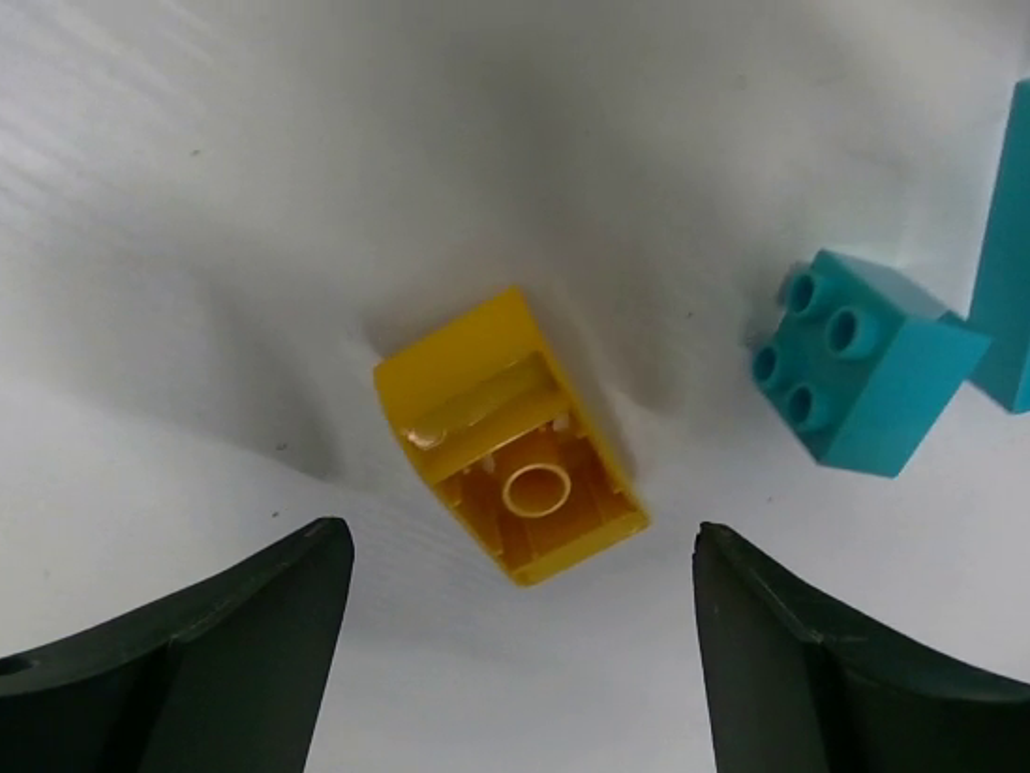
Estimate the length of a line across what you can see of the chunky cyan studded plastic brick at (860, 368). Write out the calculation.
True span ≈ 3.4 cm
Edge pixels: (785, 314), (934, 421)
Apparent span = √((934 - 785)² + (421 - 314)²) = 183 px
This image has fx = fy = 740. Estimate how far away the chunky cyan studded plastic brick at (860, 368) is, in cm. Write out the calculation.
Distance = focal length × true span / apparent span = 740 × 3.4 / 183 = 13.7 cm
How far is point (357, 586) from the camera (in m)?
0.178
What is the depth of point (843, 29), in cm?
12.2
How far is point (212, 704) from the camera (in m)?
0.092
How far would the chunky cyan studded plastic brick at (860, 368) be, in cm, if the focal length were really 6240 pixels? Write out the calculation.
Distance = focal length × true span / apparent span = 6240 × 3.4 / 183 = 115.9 cm
